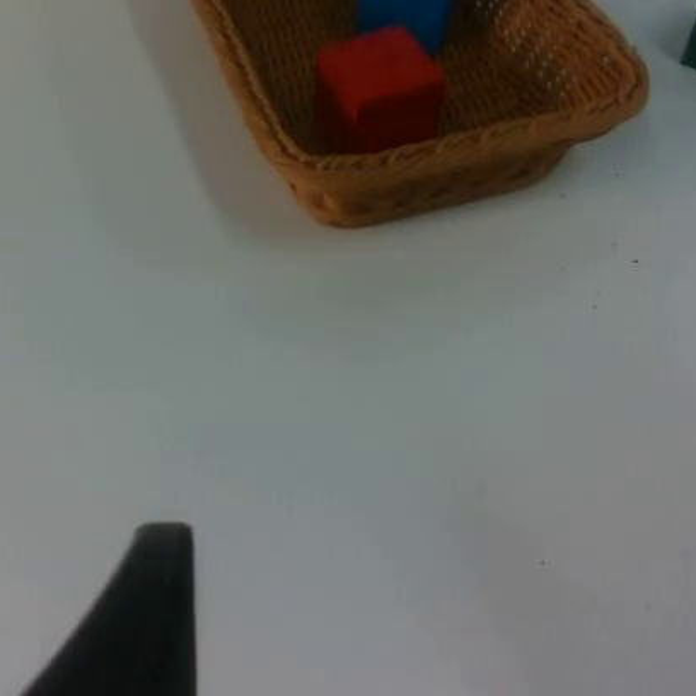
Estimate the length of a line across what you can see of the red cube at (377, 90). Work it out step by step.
Actual size ~ 6.8 cm
Endpoints: (316, 106), (442, 75)
Apparent size = sqrt((442 - 316)**2 + (106 - 75)**2) = 130 px
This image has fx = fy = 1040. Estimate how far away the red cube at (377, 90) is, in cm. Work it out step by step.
Distance from the camera = focal length * actual size / apparent size = 1040 * 6.8 / 130 = 54.4 cm
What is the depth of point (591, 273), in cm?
51.9
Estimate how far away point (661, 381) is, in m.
0.477
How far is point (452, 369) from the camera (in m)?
0.485
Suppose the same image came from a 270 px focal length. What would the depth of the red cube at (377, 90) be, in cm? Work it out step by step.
Distance from the camera = focal length * actual size / apparent size = 270 * 6.8 / 130 = 14.1 cm
